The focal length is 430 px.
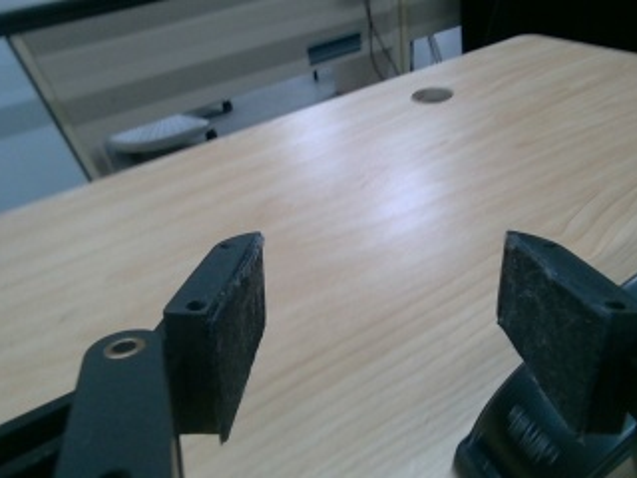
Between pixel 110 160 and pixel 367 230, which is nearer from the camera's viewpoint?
pixel 367 230

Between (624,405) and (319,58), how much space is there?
5.134 feet

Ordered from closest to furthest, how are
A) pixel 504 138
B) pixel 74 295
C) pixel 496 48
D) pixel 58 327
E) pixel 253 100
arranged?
pixel 58 327, pixel 74 295, pixel 504 138, pixel 496 48, pixel 253 100

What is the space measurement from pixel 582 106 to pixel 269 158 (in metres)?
0.323

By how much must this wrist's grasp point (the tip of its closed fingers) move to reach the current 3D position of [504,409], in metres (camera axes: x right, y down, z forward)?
(0.054, 0.057, 0.045)

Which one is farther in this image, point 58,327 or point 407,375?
point 58,327

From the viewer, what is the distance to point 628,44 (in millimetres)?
1180

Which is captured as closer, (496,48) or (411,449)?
(411,449)

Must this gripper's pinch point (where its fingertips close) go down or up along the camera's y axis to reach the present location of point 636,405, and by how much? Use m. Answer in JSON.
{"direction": "down", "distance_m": 0.019}

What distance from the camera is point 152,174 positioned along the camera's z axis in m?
0.457

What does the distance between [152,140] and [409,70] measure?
1.045m

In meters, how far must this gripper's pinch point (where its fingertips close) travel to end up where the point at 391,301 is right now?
0.163

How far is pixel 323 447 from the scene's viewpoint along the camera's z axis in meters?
0.205

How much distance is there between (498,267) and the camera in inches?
10.85

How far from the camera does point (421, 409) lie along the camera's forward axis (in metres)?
0.211

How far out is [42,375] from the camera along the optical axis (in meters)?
0.269

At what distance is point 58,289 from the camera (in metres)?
0.332

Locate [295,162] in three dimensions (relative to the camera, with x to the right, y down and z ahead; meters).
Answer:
(-0.022, -0.076, 0.428)

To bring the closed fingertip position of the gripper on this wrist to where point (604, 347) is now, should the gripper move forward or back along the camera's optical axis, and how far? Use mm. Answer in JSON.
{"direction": "back", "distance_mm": 47}

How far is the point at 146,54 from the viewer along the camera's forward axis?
124.2 cm

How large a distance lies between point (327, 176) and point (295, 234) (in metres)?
0.085

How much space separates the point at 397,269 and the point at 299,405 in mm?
111

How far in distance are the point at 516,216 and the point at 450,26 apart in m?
1.563

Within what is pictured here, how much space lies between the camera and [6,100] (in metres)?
1.117

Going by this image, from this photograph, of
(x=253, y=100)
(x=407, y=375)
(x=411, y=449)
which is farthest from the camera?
(x=253, y=100)

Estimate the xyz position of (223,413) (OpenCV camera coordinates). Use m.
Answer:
(-0.017, 0.031, 0.077)

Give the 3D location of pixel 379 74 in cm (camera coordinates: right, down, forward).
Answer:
(22.6, -60.9, 158.4)
